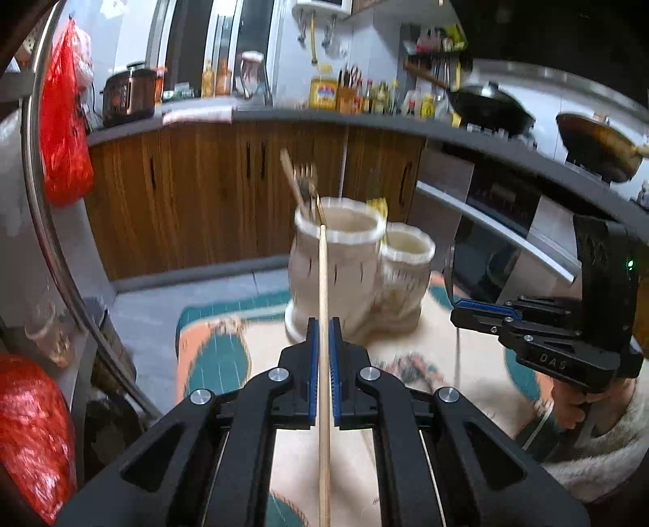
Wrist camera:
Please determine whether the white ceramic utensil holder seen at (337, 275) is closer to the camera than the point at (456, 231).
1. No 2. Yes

2

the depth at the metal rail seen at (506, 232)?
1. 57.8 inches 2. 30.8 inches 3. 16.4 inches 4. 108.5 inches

3

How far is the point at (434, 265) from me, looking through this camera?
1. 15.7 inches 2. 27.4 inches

2

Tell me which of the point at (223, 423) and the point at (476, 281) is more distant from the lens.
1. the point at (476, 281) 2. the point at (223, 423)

1

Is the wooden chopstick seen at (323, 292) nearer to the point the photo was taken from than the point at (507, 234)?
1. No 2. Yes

2

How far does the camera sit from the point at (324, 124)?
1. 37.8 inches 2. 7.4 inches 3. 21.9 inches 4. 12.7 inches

1

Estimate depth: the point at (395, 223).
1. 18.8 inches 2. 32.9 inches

2

